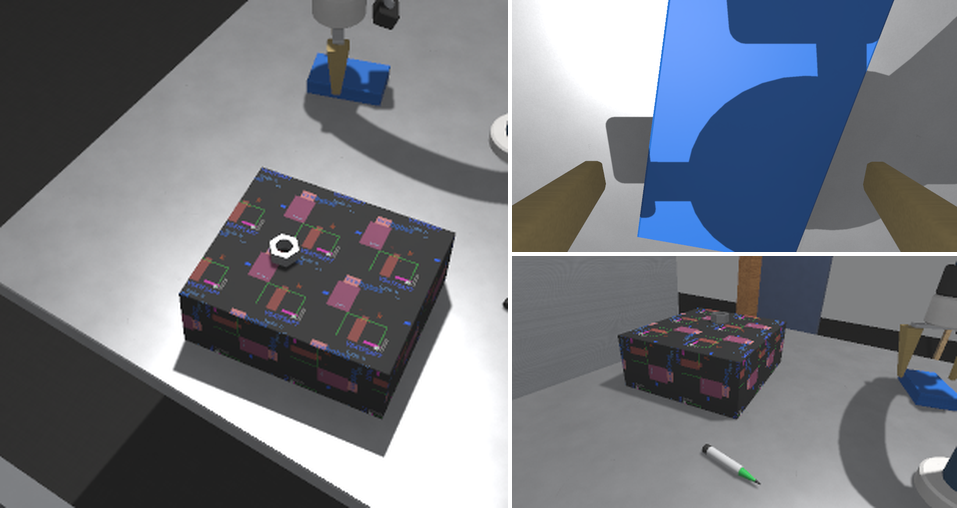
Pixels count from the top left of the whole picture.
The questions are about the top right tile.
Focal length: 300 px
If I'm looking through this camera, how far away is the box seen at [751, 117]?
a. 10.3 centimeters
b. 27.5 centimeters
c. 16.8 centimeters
a
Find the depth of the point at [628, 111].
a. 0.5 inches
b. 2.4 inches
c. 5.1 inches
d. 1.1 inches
c
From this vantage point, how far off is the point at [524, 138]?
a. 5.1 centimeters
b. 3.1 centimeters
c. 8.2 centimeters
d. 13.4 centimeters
d
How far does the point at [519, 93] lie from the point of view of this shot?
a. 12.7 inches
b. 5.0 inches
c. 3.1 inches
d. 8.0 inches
b
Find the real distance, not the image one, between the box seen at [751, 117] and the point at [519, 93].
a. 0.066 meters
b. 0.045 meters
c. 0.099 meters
c
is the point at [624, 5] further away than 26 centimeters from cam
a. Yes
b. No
b
